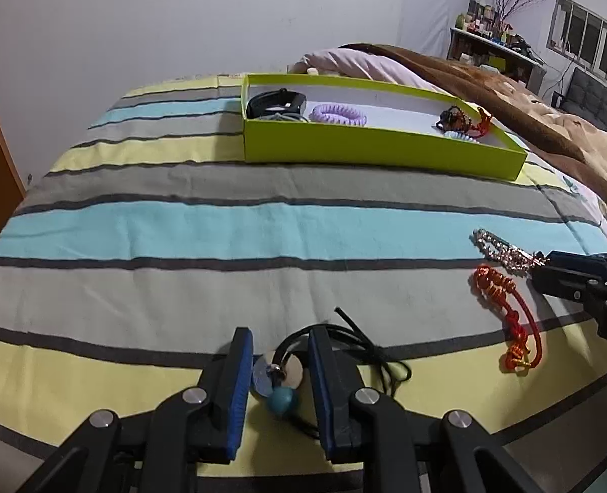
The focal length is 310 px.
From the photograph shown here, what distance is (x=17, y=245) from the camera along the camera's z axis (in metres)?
0.140

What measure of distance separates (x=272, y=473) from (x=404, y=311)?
96 millimetres

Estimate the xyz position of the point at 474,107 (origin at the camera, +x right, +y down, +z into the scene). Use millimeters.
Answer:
(299, -239, 435)

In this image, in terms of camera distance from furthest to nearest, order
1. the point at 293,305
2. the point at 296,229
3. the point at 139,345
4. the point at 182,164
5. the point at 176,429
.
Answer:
the point at 182,164, the point at 296,229, the point at 293,305, the point at 139,345, the point at 176,429

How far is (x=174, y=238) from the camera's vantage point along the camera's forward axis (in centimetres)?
16.1

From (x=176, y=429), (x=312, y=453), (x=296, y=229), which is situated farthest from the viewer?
(x=296, y=229)

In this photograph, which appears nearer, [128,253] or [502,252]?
[128,253]

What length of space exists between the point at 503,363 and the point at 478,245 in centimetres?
8.6

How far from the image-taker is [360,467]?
0.091 metres

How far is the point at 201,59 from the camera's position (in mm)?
1038

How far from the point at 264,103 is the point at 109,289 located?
9.04 inches

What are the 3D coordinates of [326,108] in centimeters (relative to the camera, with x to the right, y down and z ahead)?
(2.6, -14.4, 30.0)

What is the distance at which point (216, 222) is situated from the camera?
173 mm

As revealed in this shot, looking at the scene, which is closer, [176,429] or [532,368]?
[176,429]

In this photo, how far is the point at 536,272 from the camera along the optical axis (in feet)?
0.537

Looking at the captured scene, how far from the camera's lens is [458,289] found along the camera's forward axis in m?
0.158

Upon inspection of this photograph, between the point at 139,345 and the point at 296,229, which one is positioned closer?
the point at 139,345

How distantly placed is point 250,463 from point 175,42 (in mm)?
1292

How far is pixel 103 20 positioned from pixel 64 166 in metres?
1.000

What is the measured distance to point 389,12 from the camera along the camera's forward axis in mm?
1367

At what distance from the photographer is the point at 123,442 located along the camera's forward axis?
5.6 cm

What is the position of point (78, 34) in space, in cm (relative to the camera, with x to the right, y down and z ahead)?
(-75.9, -75.7, 66.8)

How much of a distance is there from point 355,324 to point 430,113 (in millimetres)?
339
